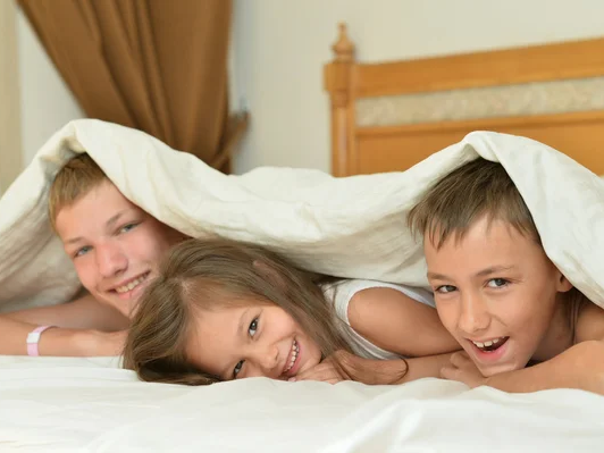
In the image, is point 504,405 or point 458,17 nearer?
point 504,405

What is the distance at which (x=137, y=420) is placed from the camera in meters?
0.86

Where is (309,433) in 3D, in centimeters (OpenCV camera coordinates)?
(1, 19, 75)

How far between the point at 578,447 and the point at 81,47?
7.15 ft

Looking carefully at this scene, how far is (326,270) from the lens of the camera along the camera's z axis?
1.34 m

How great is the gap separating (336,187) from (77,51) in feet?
5.06

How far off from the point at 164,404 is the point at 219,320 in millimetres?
271

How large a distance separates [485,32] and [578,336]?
1420 mm

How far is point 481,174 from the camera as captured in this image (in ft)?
3.49

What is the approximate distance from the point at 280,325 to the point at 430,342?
0.23m

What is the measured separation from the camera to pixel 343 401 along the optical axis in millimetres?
919

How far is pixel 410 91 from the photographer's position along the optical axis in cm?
242

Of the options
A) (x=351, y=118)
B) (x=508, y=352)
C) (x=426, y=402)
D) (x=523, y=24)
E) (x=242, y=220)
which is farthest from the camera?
(x=351, y=118)

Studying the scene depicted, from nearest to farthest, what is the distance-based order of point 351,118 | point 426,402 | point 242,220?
point 426,402 → point 242,220 → point 351,118

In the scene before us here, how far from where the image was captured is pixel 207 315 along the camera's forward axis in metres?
1.21

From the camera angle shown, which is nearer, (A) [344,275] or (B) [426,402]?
(B) [426,402]

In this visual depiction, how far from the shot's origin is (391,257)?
1.24m

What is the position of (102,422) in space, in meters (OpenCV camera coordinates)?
(-0.22, 0.22, 0.88)

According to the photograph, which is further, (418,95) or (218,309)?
(418,95)

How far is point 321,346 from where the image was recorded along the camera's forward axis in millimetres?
1211

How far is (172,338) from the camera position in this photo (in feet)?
4.01

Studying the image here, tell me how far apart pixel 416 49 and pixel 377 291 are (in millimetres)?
1400

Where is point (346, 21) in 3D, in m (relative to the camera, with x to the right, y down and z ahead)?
(0.15, -0.68, 2.67)
